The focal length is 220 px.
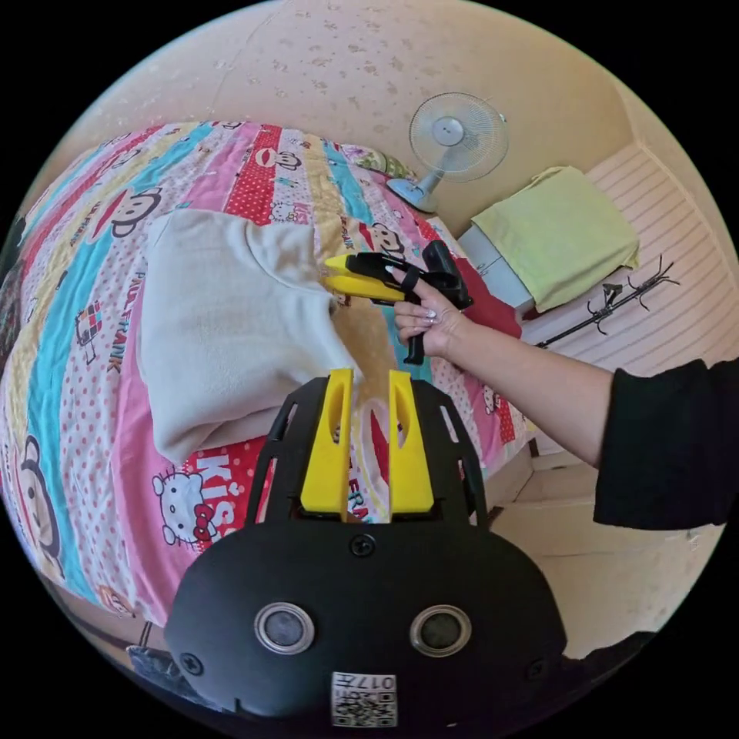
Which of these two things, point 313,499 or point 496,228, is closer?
point 313,499

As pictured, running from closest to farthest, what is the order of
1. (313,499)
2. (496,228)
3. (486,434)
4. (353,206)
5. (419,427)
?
1. (313,499)
2. (419,427)
3. (486,434)
4. (353,206)
5. (496,228)

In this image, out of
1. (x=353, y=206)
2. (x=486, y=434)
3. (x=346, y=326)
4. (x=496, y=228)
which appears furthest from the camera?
(x=496, y=228)

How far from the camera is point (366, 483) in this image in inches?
9.77

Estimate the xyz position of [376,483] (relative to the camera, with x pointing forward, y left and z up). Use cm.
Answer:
(25.3, -0.5, -13.3)

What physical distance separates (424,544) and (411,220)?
879 mm

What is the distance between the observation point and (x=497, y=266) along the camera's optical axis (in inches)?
52.03

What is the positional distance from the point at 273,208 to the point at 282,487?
52.0 centimetres

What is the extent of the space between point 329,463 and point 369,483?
0.670 feet

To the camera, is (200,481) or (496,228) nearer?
(200,481)

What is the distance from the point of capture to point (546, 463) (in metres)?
1.530

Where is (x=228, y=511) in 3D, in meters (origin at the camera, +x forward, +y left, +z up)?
(0.161, 0.142, -0.132)

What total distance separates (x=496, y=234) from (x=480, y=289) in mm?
1295

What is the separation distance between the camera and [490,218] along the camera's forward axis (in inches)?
49.61

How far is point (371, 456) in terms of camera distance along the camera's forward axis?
271 millimetres

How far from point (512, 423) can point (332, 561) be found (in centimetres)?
60.4

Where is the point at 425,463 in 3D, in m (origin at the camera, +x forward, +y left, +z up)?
(0.074, -0.019, -0.031)

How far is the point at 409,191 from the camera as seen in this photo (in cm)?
72.9

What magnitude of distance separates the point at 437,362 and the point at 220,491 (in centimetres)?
41.1

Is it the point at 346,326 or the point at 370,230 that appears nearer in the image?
the point at 346,326

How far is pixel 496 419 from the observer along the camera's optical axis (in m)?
0.463

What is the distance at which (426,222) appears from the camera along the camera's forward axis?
706mm

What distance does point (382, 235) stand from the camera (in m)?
0.508
